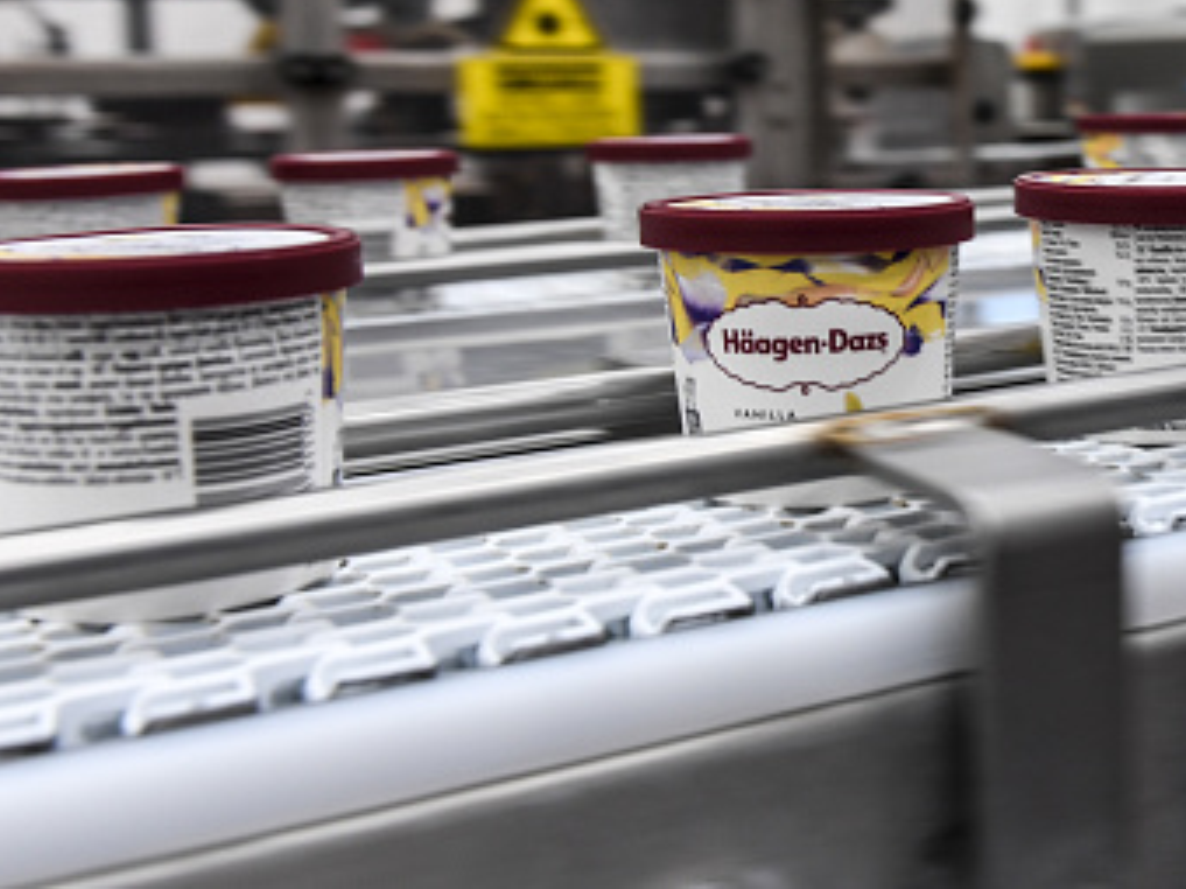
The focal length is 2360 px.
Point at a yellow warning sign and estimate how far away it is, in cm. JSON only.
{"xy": [547, 99], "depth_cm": 180.6}
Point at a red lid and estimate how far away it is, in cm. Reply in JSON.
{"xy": [141, 271], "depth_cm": 52.1}
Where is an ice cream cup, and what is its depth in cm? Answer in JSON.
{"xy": [148, 379], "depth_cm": 53.1}
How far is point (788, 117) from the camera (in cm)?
200.2
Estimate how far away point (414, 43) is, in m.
1.85
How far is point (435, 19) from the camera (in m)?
1.86
